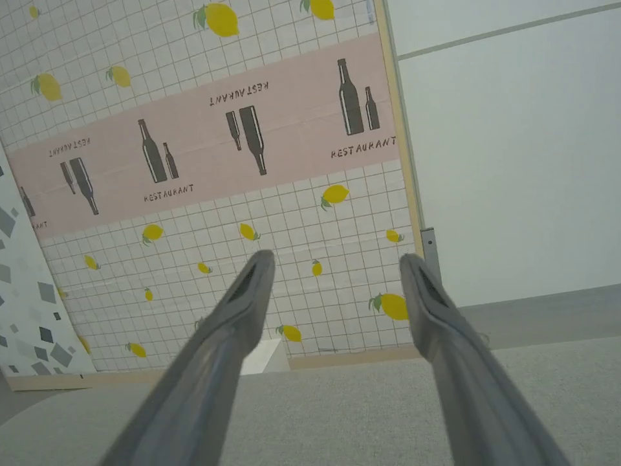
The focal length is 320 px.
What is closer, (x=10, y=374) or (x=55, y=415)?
(x=55, y=415)

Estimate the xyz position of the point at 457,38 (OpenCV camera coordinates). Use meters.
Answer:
(0.416, -0.550, 0.860)

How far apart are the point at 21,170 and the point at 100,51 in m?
0.518

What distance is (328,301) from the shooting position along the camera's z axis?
956 millimetres

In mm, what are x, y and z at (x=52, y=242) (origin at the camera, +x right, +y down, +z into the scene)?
(-908, 33, 1133)

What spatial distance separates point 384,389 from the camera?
1.253 ft

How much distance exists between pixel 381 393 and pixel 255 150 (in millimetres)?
715

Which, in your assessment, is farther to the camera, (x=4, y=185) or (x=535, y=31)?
(x=4, y=185)

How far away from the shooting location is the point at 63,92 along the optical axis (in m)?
0.984

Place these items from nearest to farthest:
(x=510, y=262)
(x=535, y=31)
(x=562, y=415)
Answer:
(x=562, y=415), (x=535, y=31), (x=510, y=262)

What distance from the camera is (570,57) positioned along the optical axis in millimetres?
806

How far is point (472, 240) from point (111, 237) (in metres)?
1.181

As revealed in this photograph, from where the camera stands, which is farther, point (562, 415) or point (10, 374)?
point (10, 374)

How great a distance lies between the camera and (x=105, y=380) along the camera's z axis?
1247 millimetres

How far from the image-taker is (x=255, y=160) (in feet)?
2.968

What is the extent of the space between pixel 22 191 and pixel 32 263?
0.265m

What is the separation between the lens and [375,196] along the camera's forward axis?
85.0 cm

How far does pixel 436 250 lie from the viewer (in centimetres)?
100.1

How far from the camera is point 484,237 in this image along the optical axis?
97.1 cm

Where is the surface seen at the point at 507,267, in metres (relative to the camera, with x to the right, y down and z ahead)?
(0.629, 0.111, 0.975)

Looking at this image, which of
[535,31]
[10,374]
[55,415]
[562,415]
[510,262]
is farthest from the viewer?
[10,374]

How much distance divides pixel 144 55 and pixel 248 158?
16.39 inches

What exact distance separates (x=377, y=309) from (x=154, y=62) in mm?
954
